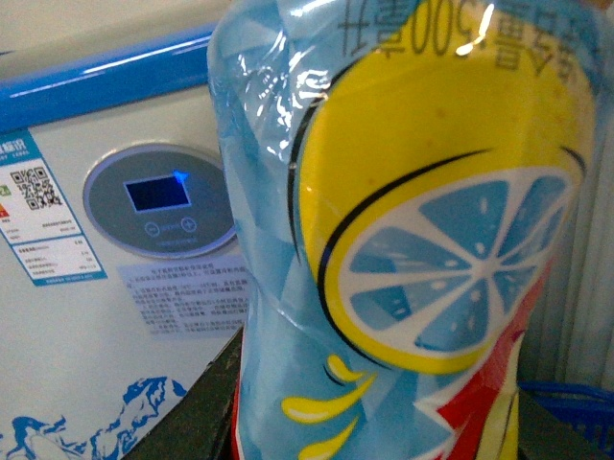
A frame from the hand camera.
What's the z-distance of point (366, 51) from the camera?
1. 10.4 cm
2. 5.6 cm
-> 2.
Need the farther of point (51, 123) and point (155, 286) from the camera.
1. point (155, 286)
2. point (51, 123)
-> 1.
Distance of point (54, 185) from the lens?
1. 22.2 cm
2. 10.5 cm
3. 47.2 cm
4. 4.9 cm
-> 1.
